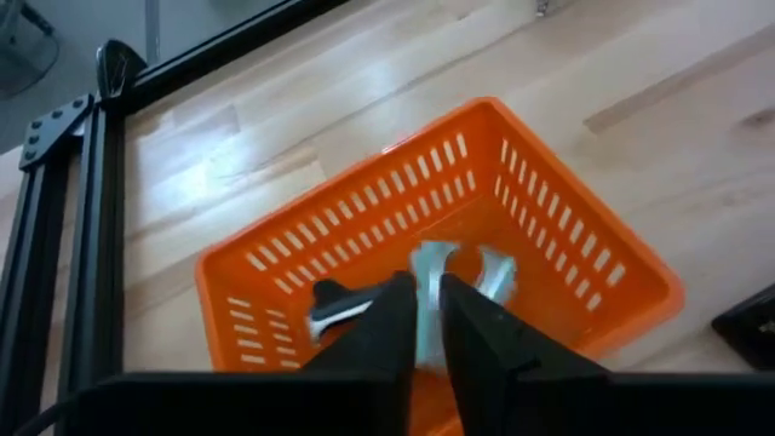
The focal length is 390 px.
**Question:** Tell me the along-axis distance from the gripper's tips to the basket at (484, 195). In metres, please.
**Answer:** 0.13m

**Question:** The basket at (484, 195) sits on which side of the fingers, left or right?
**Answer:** right

